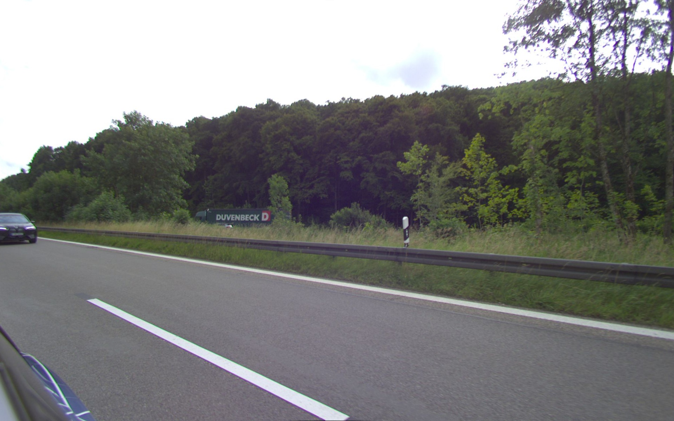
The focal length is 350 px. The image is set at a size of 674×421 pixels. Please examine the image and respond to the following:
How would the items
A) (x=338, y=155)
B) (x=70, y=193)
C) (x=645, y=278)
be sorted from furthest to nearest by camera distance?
(x=338, y=155) > (x=70, y=193) > (x=645, y=278)

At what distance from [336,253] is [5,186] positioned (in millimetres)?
69008

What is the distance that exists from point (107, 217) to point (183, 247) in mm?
17481

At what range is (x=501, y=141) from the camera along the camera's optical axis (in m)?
77.0

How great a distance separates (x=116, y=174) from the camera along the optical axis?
36216mm

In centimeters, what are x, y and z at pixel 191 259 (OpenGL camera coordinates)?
(-491, -170, -1229)

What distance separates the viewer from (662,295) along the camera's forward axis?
15.5 ft

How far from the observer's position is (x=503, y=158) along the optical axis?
76.1 m

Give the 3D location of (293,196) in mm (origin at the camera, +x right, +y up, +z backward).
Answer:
(-8647, 2700, -79264)

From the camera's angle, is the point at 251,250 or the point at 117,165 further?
the point at 117,165

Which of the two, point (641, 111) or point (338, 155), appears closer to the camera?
point (641, 111)

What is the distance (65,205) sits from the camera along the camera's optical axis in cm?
3931

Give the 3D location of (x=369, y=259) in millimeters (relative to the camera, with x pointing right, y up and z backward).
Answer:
(878, -1139, -8234)

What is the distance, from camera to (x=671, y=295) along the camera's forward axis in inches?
187

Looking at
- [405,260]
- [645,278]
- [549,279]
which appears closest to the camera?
[645,278]

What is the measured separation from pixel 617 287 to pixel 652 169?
81929 millimetres

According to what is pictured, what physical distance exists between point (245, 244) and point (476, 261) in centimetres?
736

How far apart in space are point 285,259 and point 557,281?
634cm

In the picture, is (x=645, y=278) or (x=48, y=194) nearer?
(x=645, y=278)

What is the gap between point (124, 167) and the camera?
36.5m

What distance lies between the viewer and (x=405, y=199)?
6985 cm

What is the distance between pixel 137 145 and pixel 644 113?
37366 millimetres

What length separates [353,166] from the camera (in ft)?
242
